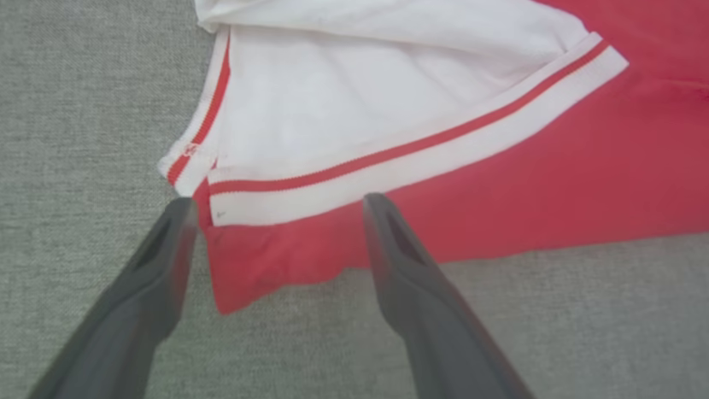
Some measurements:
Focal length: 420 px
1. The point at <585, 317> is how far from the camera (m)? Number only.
0.164
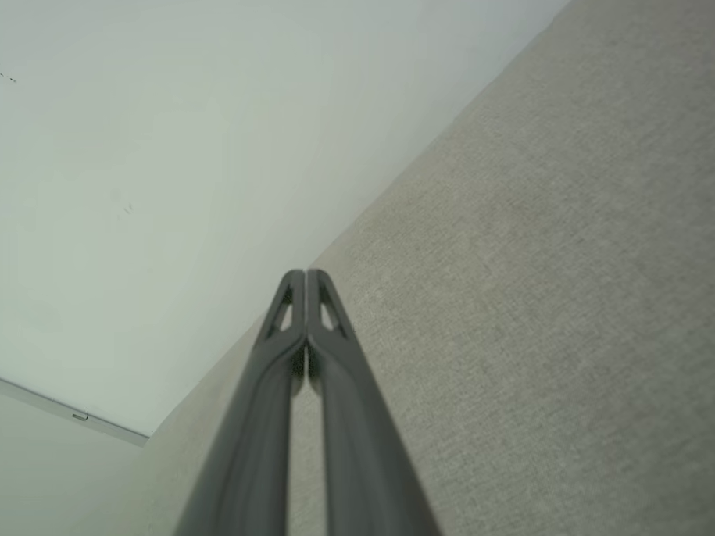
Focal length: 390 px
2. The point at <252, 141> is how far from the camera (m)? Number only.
0.599
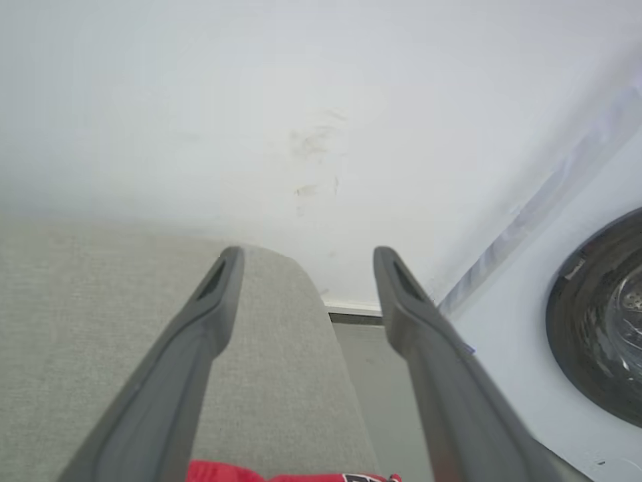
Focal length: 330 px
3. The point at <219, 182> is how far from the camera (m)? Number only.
0.566
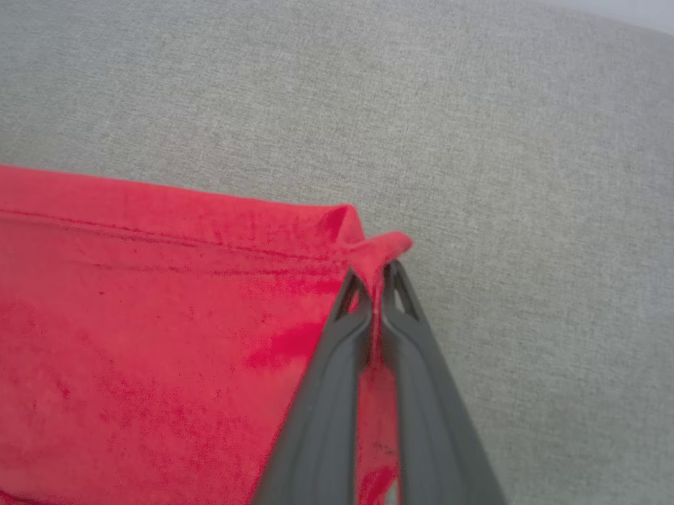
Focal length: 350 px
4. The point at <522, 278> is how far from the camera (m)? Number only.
0.179
